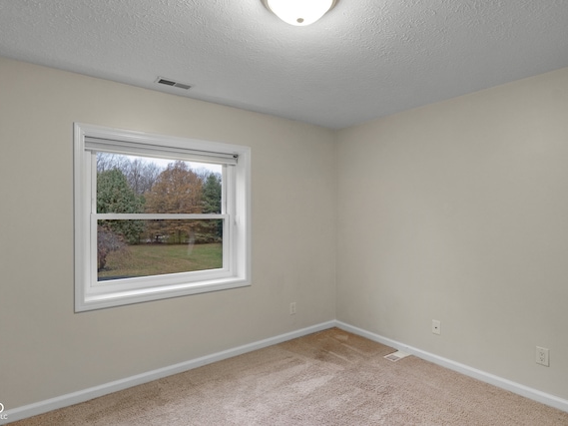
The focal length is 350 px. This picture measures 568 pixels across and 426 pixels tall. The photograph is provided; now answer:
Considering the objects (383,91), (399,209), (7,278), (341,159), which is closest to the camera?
(7,278)

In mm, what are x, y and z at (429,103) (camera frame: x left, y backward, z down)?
(-1291, -3067, -973)

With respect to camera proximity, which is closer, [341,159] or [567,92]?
[567,92]

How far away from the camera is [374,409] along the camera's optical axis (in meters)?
2.34

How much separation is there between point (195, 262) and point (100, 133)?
53.5 inches

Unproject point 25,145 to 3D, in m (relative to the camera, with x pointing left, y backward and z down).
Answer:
(1.69, -2.30, -0.44)

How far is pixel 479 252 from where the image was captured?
9.07 feet

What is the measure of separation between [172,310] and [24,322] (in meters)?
0.98

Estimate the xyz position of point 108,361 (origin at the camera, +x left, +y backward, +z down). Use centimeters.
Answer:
(129, -257, 109)

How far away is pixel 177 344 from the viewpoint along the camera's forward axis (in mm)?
2895

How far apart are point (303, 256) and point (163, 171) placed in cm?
168

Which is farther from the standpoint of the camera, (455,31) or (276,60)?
(276,60)

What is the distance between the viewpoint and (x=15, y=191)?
2.27 meters

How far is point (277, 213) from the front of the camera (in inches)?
140

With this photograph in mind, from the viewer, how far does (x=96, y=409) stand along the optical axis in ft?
7.73

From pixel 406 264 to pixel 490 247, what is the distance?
78 centimetres

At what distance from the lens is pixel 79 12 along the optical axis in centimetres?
172

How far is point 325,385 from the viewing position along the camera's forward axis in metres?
2.66

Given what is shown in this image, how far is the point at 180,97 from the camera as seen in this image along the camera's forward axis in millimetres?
2922

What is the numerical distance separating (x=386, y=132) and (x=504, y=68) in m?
1.25

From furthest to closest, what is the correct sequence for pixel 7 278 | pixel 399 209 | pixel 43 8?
pixel 399 209
pixel 7 278
pixel 43 8

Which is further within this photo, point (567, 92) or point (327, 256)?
point (327, 256)

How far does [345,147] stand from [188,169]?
5.81 feet
